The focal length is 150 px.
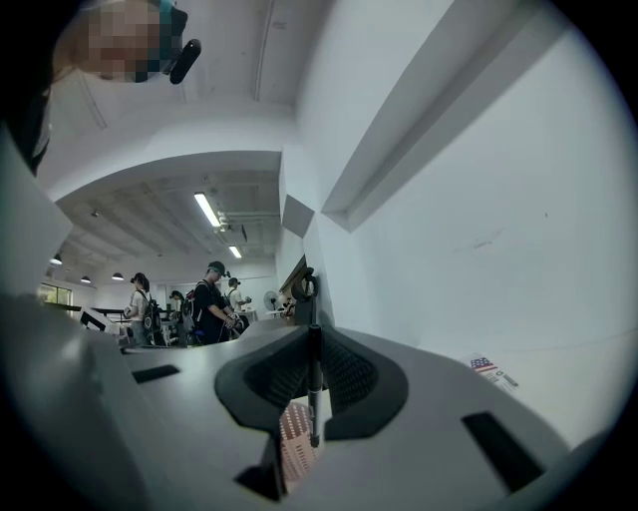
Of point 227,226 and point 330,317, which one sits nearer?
point 330,317

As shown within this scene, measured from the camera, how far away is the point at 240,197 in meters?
2.907

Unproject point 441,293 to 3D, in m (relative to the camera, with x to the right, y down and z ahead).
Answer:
(0.380, 0.128, 0.386)

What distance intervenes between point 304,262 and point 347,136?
147.6 centimetres

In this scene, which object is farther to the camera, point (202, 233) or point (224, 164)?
point (202, 233)

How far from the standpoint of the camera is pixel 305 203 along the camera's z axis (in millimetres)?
870

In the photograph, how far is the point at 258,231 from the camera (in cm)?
430.4

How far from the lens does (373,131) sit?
0.401 metres

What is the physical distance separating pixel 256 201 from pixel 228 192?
626 mm

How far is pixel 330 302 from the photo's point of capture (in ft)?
2.419

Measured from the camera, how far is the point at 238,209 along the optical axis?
325.8 centimetres

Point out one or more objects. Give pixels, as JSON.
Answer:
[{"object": "holder", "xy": [294, 445]}, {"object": "pen", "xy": [313, 390]}]

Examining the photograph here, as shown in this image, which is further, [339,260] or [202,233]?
[202,233]

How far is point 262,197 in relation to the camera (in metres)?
3.012

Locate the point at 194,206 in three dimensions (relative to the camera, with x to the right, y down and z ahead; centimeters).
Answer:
(-299.4, -112.9, 293.4)

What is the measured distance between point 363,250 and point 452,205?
1.574 feet

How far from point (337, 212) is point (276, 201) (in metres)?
2.728

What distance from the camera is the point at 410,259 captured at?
0.499 meters
